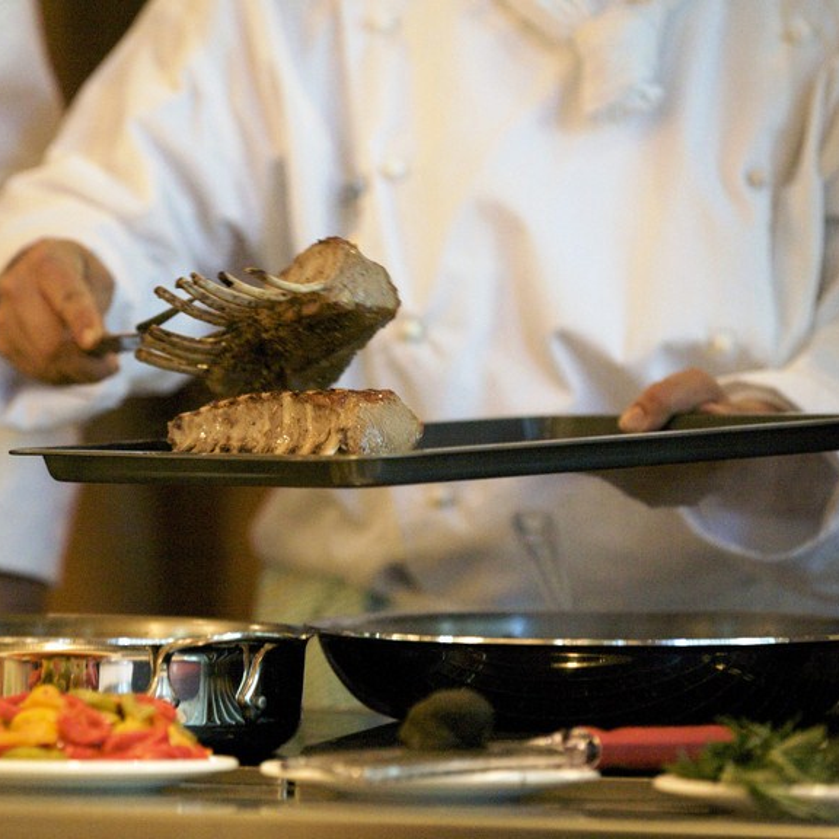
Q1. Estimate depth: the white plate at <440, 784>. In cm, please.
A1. 111.3 cm.

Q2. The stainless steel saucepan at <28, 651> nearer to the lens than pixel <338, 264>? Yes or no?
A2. Yes.

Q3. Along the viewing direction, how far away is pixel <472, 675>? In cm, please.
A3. 128.6 cm.

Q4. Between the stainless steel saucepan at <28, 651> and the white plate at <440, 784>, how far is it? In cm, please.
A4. 26.2 cm.

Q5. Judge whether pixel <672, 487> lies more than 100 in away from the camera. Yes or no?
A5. No.

